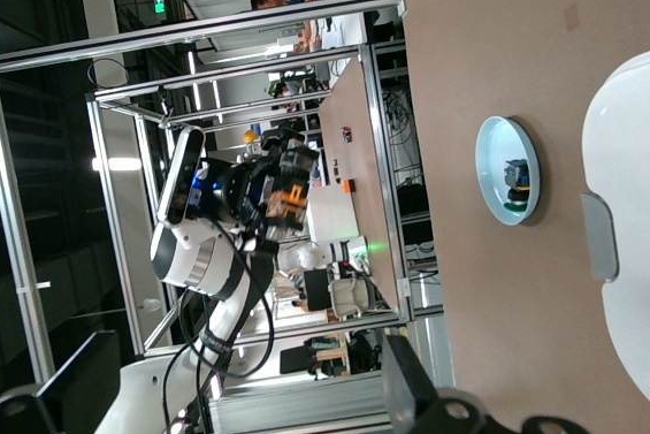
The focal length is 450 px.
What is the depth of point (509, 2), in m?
0.676
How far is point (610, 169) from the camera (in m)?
0.298
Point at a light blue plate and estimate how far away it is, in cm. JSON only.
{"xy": [503, 141], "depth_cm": 74.5}
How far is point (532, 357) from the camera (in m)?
0.787
